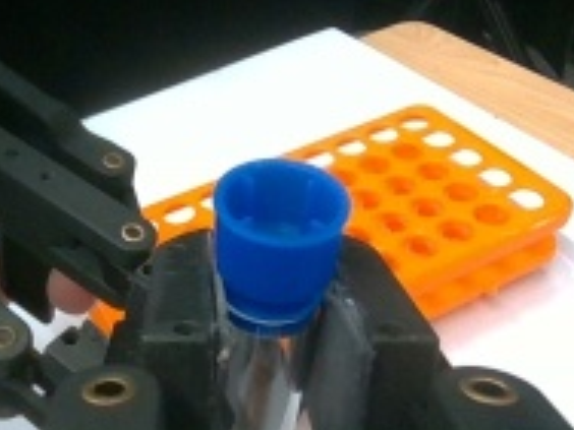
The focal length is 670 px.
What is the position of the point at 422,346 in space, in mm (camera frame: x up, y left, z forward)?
(-14, -15, 75)

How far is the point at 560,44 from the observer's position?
5.211 ft

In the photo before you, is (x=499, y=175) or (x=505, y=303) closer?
(x=505, y=303)

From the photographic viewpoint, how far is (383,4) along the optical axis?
62.51 inches

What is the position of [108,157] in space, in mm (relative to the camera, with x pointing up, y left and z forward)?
(13, 42, 152)

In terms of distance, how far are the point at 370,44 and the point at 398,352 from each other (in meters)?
0.606

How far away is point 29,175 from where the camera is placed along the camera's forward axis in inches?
5.53

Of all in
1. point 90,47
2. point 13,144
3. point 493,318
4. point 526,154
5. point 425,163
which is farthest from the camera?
point 90,47

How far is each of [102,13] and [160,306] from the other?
41.44 inches

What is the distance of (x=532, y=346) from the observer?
1.137 feet

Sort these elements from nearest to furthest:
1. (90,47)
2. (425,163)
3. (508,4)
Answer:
(425,163), (90,47), (508,4)

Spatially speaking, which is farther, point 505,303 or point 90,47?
point 90,47

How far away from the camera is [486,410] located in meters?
0.069

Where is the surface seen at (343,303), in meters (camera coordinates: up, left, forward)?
(-0.011, -0.007, 0.084)

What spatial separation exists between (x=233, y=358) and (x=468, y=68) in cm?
55.3

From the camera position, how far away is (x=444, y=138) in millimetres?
423

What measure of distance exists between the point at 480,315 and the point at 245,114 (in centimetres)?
25.2

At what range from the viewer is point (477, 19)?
164.0 centimetres

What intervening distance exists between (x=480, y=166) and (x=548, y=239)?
0.176 ft

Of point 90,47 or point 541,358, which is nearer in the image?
point 541,358

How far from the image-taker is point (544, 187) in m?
0.363

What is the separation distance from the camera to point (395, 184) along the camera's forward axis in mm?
379
